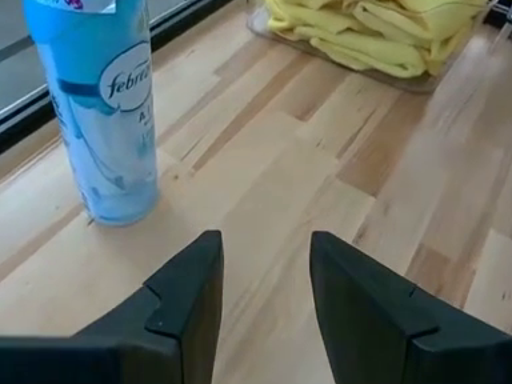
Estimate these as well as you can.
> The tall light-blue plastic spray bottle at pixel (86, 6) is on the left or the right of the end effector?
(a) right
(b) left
b
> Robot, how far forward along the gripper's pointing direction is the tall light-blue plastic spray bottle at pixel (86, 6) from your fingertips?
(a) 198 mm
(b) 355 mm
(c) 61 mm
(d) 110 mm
d
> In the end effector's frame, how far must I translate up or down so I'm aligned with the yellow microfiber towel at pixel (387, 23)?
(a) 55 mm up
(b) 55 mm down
a
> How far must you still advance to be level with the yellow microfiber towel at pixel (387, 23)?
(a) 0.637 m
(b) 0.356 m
b
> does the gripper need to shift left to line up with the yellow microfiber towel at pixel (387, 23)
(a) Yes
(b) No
b
